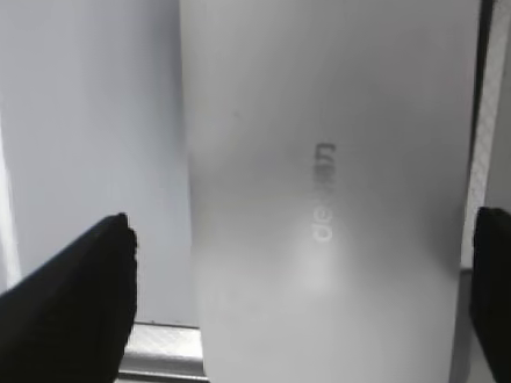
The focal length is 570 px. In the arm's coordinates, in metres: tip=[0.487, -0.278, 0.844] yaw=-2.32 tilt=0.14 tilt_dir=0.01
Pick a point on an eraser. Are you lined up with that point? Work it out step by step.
Eraser: at (328, 139)
Where the gripper would land: (305, 224)
Error right in the picture ≈ 0.005 m
Error up in the picture ≈ 0.020 m
Picture right, in the arm's axes = (cos(yaw), sin(yaw)) = (cos(-2.32), sin(-2.32)) = (-0.681, -0.732)
Picture up, in the arm's axes = (-sin(yaw), cos(yaw)) = (0.732, -0.681)
Move = error right × picture right + error up × picture up = 0.005 × (-0.681, -0.732) + 0.020 × (0.732, -0.681) = (0.011, -0.017) m
New position = tip + move = (0.487, -0.278) + (0.011, -0.017) = (0.498, -0.295) m
Length of the move = √(0.011² + (-0.017)²) = 0.02025 m
Lined up (within 0.02 m)? 0.02025 ≥ 0.02, so no
